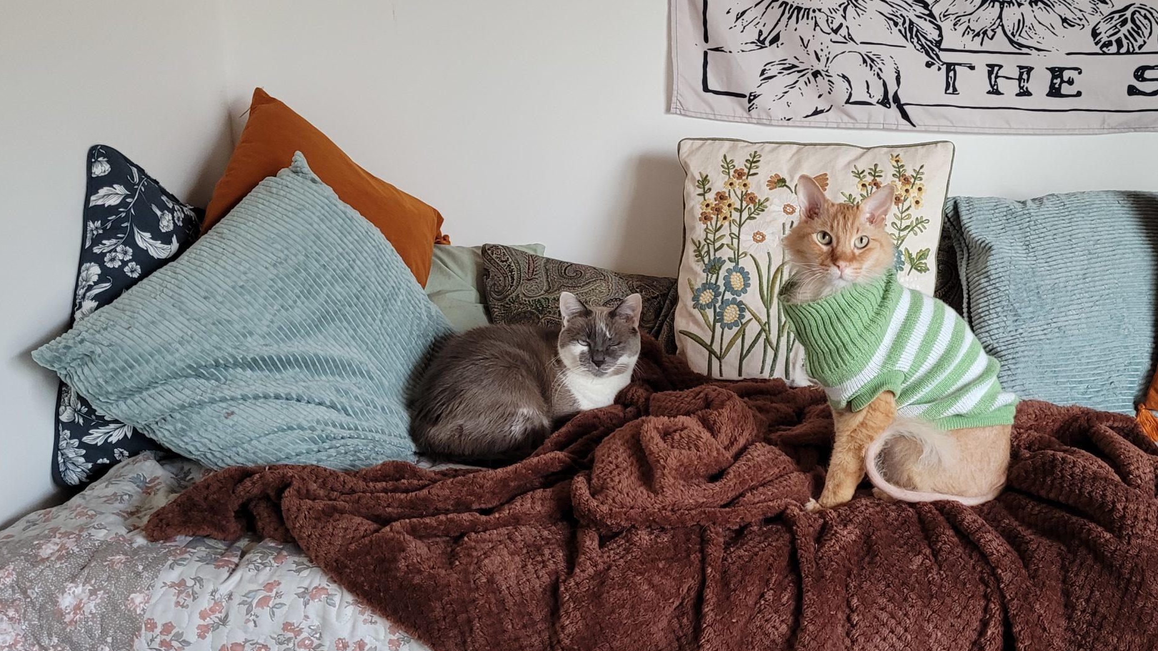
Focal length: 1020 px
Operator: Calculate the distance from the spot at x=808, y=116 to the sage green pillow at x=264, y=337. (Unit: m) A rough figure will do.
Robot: 1.0 m
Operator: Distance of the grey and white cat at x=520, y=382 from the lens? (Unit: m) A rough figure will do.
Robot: 1.4 m
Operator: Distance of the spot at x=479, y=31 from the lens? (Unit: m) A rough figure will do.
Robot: 1.7 m
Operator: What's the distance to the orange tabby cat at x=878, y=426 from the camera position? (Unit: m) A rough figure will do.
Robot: 1.2 m
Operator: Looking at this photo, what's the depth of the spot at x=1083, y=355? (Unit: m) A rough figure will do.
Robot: 1.6 m
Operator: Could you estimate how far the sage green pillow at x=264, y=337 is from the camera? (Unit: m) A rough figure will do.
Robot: 1.3 m
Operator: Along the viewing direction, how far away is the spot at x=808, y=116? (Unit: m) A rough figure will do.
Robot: 1.8 m
